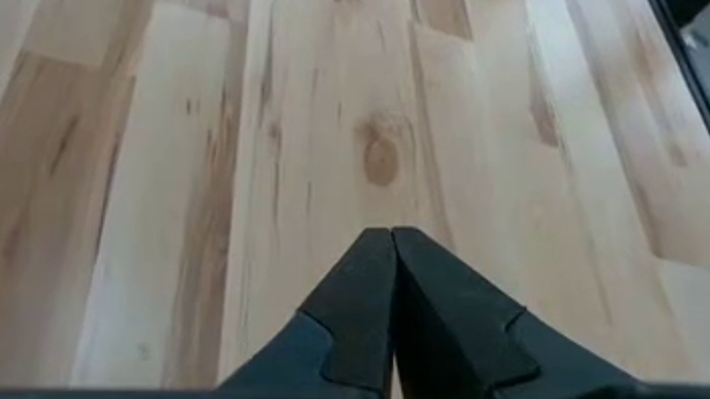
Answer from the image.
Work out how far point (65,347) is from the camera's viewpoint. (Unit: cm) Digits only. 20
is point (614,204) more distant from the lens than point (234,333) yes
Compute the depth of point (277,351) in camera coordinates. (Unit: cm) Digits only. 7
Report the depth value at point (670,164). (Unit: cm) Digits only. 40
